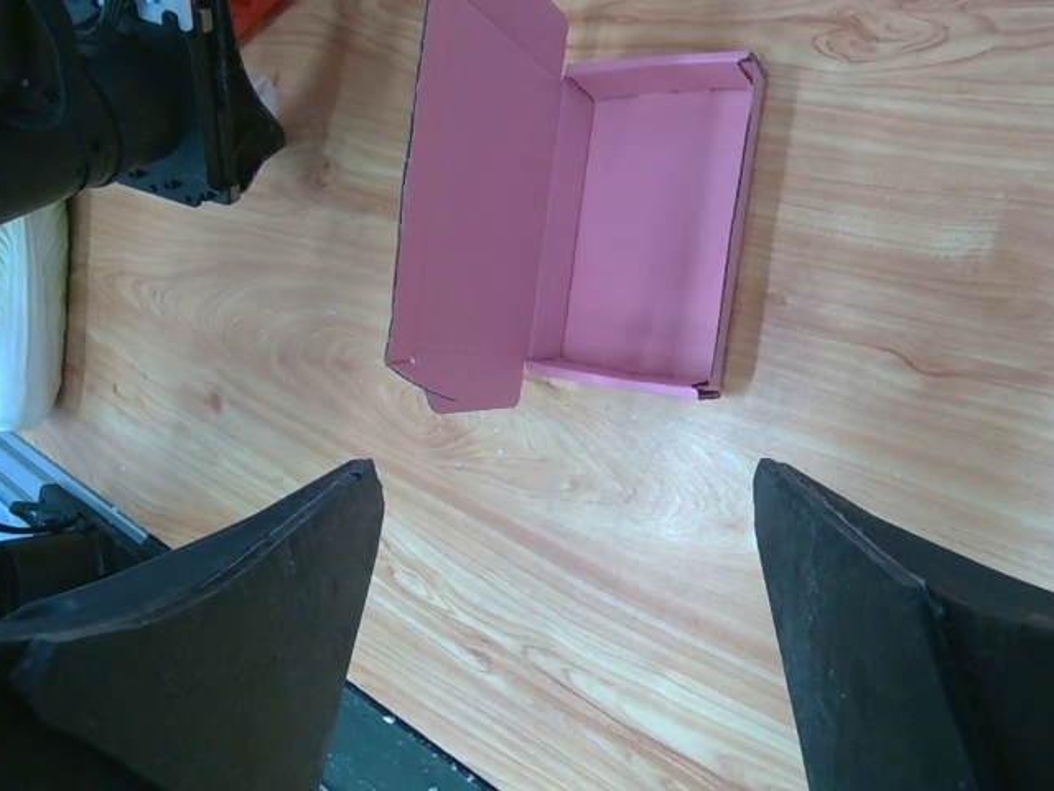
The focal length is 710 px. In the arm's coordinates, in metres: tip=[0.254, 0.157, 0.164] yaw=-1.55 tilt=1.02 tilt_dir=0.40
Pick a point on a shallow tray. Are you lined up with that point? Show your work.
Shallow tray: at (641, 216)
Where the gripper would land if it went straight down: (753, 449)
Offset right in the picture ≈ -0.046 m
Offset up in the picture ≈ 0.099 m
Picture right, in the arm's axes = (cos(yaw), sin(yaw)) = (cos(-1.55), sin(-1.55)) = (0.021, -1.000)
Picture up, in the arm's axes = (-sin(yaw), cos(yaw)) = (1.000, 0.021)
Move = offset right × picture right + offset up × picture up = -0.046 × (0.021, -1.000) + 0.099 × (1.000, 0.021) = (0.098, 0.048) m
Goal = tip + move = (0.254, 0.157) + (0.098, 0.048) = (0.352, 0.205) m
Length of the move = √(0.098² + 0.048²) = 0.109 m
Lined up (within 0.02 m)? 0.109 ≥ 0.02, so no
